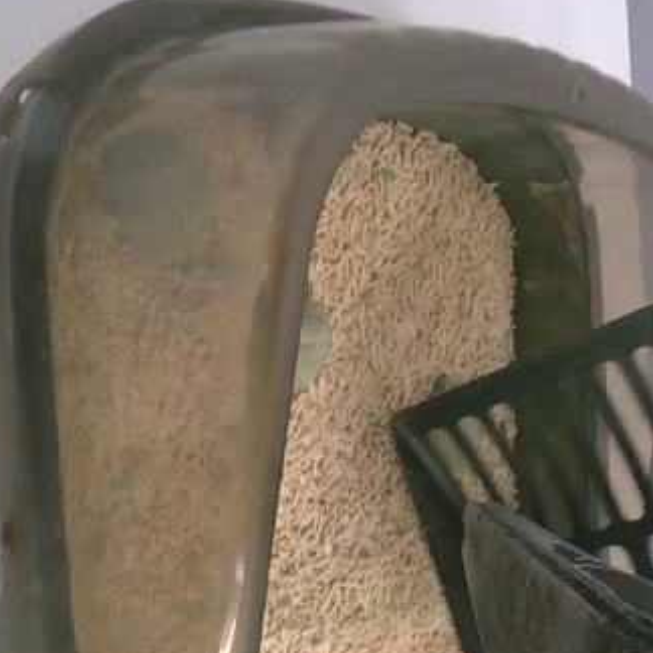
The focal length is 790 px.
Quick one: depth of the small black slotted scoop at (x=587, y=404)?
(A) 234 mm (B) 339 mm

A

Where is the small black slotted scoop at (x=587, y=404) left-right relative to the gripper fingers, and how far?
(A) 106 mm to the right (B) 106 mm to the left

A

